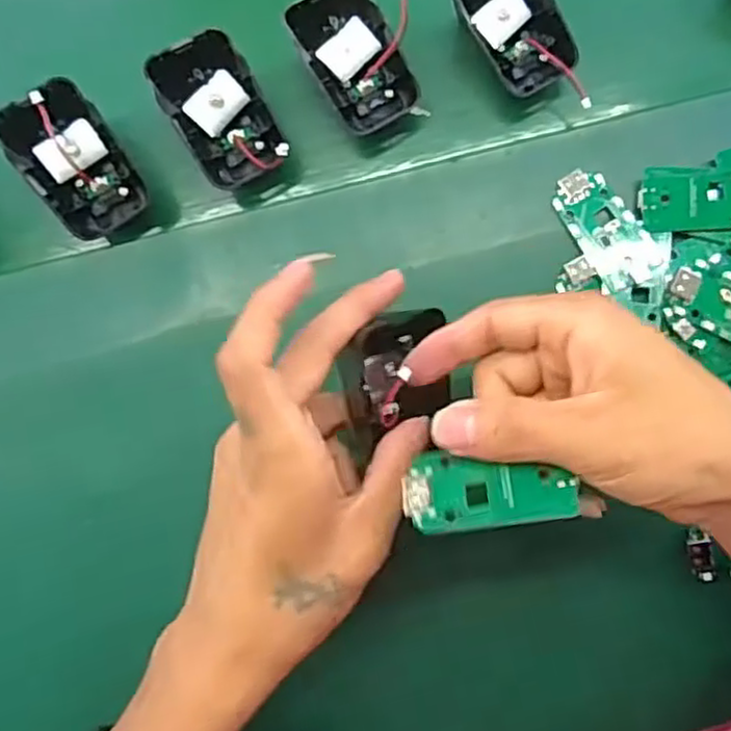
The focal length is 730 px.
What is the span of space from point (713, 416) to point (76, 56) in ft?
2.123

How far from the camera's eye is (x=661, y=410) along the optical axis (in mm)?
236

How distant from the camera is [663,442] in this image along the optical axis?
234 mm

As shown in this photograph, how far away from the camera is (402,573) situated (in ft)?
1.178

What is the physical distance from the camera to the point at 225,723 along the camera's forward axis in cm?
28.0

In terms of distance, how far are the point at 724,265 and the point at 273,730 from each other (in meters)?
0.293

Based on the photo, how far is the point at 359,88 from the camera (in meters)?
0.366

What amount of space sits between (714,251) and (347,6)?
218mm

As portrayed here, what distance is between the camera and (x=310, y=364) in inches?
11.30

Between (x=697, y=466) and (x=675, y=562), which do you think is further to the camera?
(x=675, y=562)

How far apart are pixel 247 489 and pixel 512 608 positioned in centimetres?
16.0

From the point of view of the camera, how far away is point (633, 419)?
0.237m

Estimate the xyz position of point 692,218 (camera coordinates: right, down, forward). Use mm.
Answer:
(165, -74, 336)

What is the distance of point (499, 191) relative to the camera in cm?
35.8

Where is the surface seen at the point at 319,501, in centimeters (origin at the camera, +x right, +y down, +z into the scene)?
(-1.2, 4.7, 26.6)

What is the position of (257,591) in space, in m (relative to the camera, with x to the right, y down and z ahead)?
(-0.034, 0.078, 0.273)

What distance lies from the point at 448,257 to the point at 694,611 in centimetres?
20.8

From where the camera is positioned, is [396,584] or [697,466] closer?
[697,466]

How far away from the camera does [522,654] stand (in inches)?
13.69

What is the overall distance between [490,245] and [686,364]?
13.7 centimetres
